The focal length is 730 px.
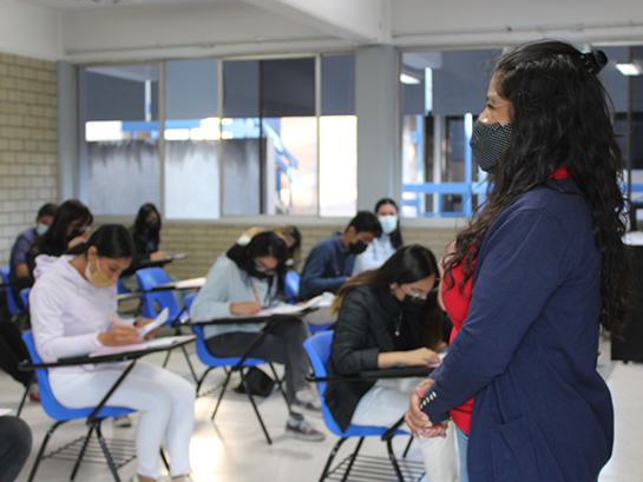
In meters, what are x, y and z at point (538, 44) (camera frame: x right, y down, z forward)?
(0.39, -0.35, 1.28)

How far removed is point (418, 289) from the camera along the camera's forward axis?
119 inches

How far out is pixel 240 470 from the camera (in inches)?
139

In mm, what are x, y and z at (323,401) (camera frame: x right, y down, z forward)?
(10, 630, 2870)

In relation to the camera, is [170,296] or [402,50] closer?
[170,296]

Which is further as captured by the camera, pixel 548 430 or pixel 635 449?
pixel 635 449

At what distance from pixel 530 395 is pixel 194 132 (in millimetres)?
8096

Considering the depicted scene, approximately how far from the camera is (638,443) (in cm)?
381

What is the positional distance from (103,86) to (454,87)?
444 cm

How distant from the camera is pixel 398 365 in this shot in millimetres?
2841

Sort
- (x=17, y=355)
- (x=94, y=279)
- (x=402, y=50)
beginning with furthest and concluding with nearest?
(x=402, y=50) > (x=17, y=355) > (x=94, y=279)

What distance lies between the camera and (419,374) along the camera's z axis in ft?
8.88

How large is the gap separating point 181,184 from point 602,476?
6660mm

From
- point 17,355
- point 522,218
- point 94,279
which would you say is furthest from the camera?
point 17,355

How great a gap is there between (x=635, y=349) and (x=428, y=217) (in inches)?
124

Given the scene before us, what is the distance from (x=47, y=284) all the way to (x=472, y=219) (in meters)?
2.35

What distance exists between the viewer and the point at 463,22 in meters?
7.70

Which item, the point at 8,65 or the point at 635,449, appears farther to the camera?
the point at 8,65

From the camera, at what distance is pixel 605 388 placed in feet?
4.20

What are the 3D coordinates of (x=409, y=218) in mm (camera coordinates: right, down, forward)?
(1002, -254, 8195)

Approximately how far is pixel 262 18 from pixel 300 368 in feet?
17.5

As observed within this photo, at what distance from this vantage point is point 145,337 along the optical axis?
3397mm

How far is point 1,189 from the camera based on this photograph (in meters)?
8.21
